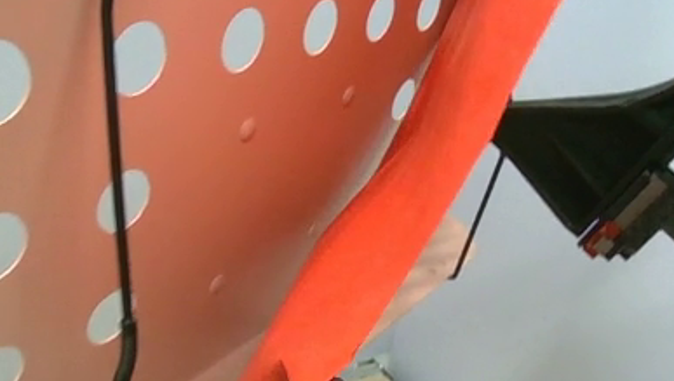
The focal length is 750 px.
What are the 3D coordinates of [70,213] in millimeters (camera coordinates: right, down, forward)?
(-73, 7, 207)

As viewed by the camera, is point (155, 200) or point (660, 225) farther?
point (660, 225)

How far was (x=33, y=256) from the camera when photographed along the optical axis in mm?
202

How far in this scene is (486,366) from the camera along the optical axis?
92.6cm

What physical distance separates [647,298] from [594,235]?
0.453 meters

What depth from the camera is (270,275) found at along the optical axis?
318mm

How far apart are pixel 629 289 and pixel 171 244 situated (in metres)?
0.627

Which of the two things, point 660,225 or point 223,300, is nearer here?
point 223,300

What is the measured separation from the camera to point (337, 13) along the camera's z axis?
277 millimetres

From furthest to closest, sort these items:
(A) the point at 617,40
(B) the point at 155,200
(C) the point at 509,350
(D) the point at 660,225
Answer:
(C) the point at 509,350 → (A) the point at 617,40 → (D) the point at 660,225 → (B) the point at 155,200

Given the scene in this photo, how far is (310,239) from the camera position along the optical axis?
335 mm

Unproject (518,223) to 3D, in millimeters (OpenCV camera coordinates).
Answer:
(213, 40, 875)

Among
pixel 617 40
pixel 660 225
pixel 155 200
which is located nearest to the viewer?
pixel 155 200

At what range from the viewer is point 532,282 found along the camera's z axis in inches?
33.94

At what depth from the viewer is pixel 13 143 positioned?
0.182m

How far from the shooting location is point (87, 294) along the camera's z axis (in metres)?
0.225

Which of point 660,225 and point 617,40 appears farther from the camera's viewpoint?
point 617,40

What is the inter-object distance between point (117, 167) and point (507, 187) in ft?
2.402

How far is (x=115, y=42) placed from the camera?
197 mm

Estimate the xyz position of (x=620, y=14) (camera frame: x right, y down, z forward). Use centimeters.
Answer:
(29.3, -18.0, 78.5)

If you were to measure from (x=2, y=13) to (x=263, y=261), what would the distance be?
163 mm

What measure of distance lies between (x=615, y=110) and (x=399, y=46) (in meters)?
0.101

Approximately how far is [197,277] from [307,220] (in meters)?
0.067
